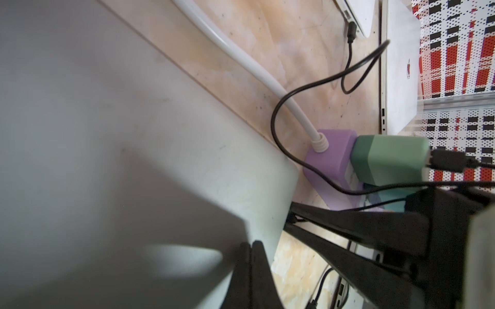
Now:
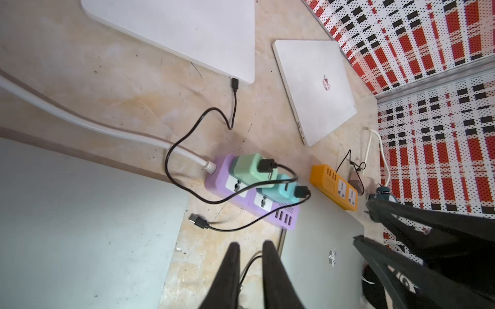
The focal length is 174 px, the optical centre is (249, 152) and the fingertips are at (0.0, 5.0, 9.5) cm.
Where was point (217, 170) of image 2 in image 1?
[331, 149]
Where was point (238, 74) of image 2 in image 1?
[361, 17]
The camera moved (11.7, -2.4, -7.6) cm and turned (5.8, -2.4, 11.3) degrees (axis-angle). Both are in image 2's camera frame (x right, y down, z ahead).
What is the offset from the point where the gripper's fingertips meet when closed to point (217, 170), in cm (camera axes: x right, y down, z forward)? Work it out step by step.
Same point in image 1: (331, 149)
Lens distortion: small
With the camera's turn undone = (331, 149) rotated by (-5.8, 2.4, -11.3) degrees = (339, 150)
Parallax in x = 339 - 217 = 122 px
Pixels from centre = 339 - 249 = 90 px
Depth = (focal length * move right - pixels from centre * move ahead) / parallax = (174 * 11.7 - 90 * (-7.6)) / 122 = (2035.8 - (-684)) / 122 = 2719.8 / 122 = 22.3 cm
Right of the camera: about -4.0 cm
Down from the camera: about 2.1 cm
From the fingertips = (right, down, depth) - fingertips = (-4.0, 2.1, 22.3) - (0.0, 5.0, 9.5) = (-4.0, -2.9, 12.8) cm
Would closing now pinch that exact spot? no
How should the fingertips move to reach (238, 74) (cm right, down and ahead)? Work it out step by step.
Same point in image 1: (361, 17)
Lens distortion: small
With the camera's turn undone = (361, 17) rotated by (-5.8, 2.4, -11.3) degrees = (337, 22)
Parallax in x = 337 - 238 = 99 px
Pixels from centre = 337 - 249 = 88 px
Depth = (focal length * move right - pixels from centre * move ahead) / parallax = (174 * 11.7 - 88 * (-7.6)) / 99 = (2035.8 - (-668.8)) / 99 = 2704.6 / 99 = 27.3 cm
Right of the camera: about -1.6 cm
Down from the camera: about -11.6 cm
From the fingertips = (right, down, depth) - fingertips = (-1.6, -11.6, 27.3) - (0.0, 5.0, 9.5) = (-1.6, -16.6, 17.8) cm
Would closing now pinch that exact spot? no
